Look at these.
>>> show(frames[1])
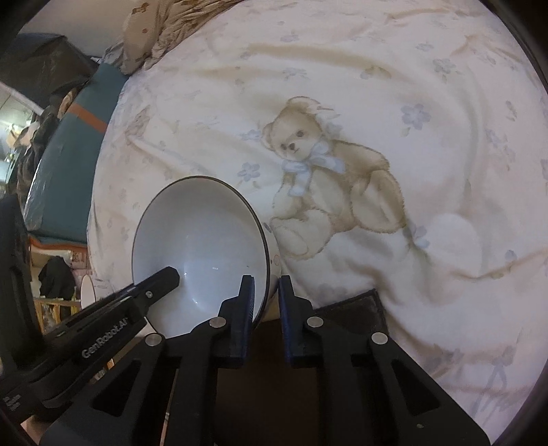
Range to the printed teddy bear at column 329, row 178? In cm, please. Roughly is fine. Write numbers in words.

Fourteen centimetres

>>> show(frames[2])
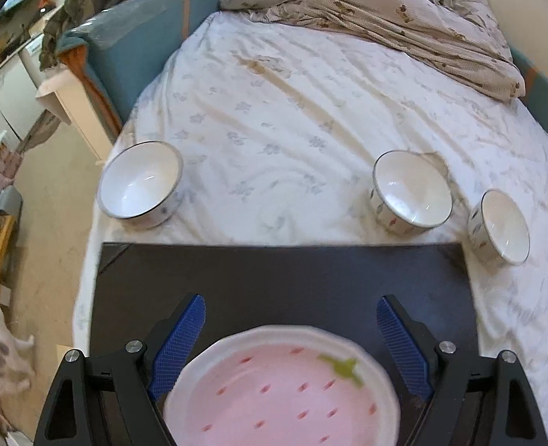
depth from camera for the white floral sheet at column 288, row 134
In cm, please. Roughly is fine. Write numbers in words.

Thirty-six centimetres

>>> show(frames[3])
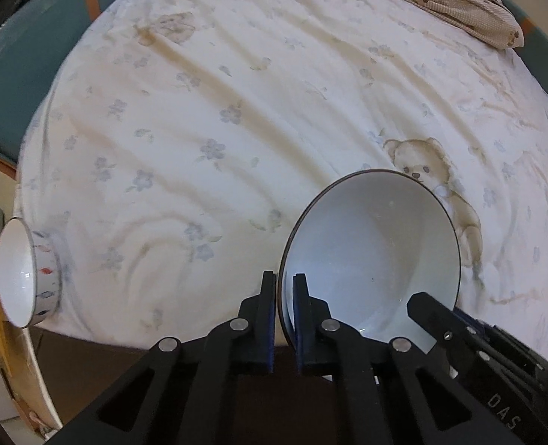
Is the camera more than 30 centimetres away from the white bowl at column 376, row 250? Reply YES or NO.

NO

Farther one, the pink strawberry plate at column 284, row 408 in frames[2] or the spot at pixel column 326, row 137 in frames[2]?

The spot at pixel column 326, row 137 in frames[2]

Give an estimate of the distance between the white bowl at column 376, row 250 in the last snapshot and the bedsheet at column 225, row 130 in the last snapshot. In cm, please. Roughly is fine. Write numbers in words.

Sixteen centimetres

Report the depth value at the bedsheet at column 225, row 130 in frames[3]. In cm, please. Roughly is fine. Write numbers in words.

Nineteen centimetres

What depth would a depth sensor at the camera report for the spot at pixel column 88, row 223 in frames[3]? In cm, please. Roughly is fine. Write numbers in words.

Seventeen centimetres

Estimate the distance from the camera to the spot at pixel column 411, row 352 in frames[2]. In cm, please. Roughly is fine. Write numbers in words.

Seven centimetres

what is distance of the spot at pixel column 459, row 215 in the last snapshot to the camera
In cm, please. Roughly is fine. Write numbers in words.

Sixteen centimetres

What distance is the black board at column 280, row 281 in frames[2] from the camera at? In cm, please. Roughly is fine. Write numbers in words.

Twenty-five centimetres

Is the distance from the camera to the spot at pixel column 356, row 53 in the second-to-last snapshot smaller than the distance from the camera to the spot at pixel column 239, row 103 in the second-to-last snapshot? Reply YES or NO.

NO

